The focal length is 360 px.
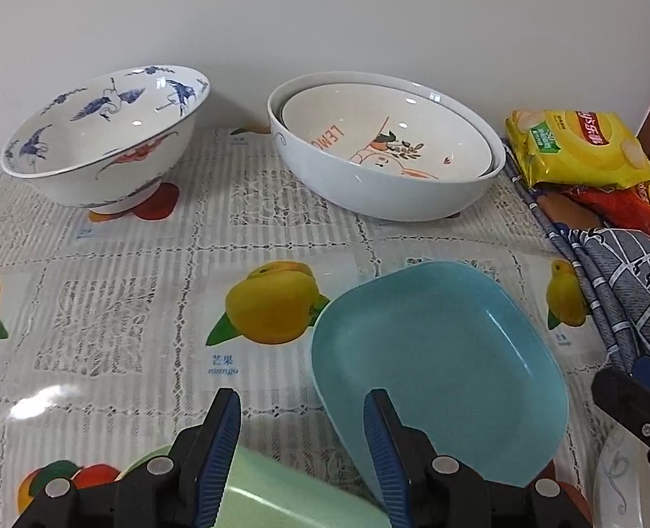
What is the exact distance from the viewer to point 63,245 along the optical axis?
9.03 inches

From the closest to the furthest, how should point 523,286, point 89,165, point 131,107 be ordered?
1. point 89,165
2. point 523,286
3. point 131,107

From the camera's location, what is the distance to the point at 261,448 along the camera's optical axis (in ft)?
0.528

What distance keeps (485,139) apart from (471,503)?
29.7 cm

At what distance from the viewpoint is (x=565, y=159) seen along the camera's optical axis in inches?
11.68

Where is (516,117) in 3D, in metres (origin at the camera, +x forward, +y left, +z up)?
(0.347, -0.223, 0.177)

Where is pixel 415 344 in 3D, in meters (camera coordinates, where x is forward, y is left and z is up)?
(0.204, -0.054, -0.047)

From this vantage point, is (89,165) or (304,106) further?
(304,106)

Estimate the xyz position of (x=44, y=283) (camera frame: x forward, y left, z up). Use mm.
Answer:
(204, 208, -7)

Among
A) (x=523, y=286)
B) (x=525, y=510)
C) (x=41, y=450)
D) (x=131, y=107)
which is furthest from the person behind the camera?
(x=131, y=107)

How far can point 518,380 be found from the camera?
0.631ft

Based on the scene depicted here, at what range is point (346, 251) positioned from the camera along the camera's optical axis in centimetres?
24.7

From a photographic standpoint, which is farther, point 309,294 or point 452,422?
point 309,294

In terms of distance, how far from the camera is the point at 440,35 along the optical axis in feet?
1.032

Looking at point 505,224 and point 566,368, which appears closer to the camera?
point 566,368

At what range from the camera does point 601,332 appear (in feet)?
0.761

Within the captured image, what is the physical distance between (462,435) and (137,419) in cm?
18.1

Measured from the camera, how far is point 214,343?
192 millimetres

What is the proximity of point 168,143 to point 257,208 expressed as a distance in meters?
0.087

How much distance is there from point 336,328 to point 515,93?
1.296ft

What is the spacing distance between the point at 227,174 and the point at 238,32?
152mm

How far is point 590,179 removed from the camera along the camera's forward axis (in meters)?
0.296

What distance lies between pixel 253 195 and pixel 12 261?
21.9 centimetres
